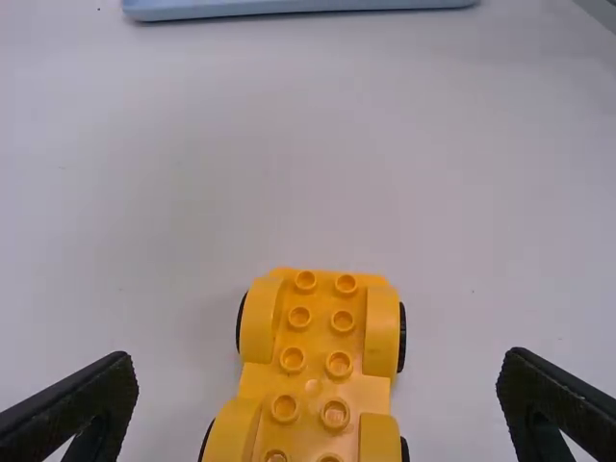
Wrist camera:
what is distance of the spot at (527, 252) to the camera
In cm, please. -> 18.4
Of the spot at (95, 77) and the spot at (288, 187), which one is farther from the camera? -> spot at (95, 77)
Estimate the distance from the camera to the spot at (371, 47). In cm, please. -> 33.3
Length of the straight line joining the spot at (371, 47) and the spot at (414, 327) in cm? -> 26.9
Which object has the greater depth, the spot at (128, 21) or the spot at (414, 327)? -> spot at (128, 21)
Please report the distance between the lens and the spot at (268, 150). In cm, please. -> 24.3
